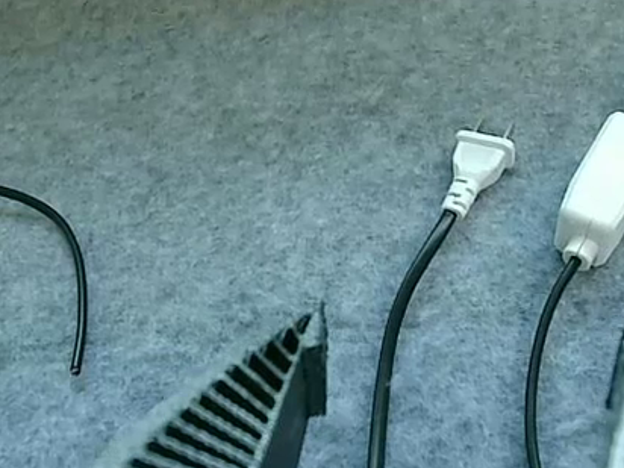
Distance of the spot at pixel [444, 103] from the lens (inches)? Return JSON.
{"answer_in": 11.4}

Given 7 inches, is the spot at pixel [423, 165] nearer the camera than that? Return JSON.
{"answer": false}

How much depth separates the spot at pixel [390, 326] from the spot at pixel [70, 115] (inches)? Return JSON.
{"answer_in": 4.3}

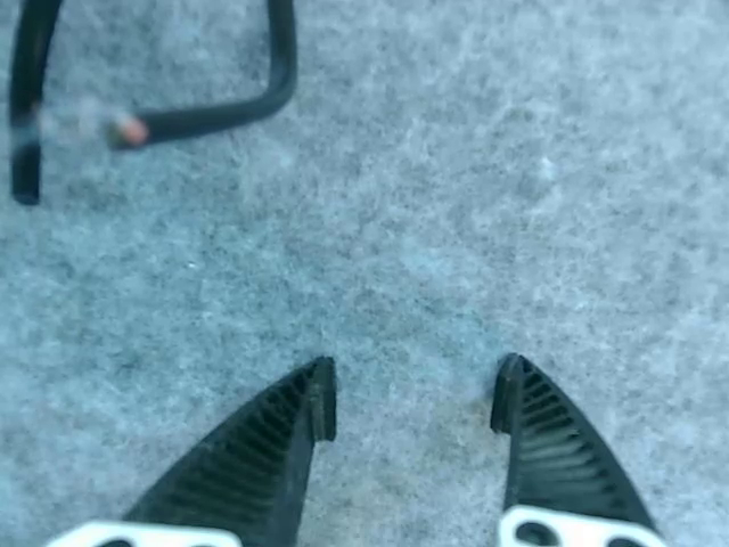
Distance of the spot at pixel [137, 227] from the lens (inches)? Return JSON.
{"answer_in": 4.4}

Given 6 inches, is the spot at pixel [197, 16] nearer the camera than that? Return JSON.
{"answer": true}

